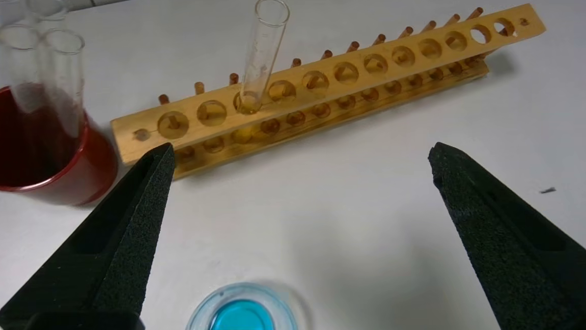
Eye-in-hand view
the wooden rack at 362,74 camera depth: 28.4cm.
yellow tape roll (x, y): Not in this picture.
